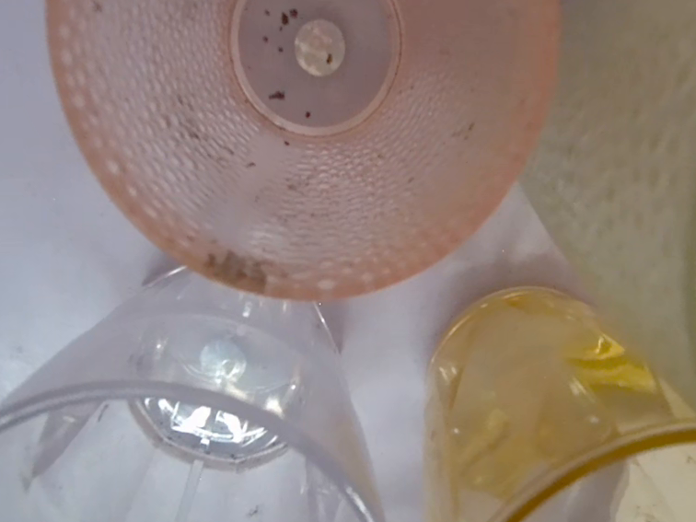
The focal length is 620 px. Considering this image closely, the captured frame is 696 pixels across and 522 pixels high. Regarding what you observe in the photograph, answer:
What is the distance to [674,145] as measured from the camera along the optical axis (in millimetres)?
67

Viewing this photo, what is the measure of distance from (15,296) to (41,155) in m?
0.040

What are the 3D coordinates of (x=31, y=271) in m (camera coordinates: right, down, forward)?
(-0.089, 0.002, 0.179)

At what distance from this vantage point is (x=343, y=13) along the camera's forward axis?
0.531 feet

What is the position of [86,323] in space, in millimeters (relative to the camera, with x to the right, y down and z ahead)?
(-76, 17, 184)

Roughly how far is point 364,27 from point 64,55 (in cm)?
9.1

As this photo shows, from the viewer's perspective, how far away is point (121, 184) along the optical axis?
3.83 inches

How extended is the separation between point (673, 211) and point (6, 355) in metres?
0.183

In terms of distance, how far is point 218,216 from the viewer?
112 mm

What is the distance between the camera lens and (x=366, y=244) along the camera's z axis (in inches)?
4.37

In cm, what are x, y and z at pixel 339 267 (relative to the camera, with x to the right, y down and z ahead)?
(-0.1, 0.1, 10.6)

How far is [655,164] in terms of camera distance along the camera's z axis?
7.1 cm

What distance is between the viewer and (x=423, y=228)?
10.6 cm

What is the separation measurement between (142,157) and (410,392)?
12.0 cm

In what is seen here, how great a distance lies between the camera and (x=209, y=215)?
0.365 ft

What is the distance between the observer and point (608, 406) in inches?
4.43
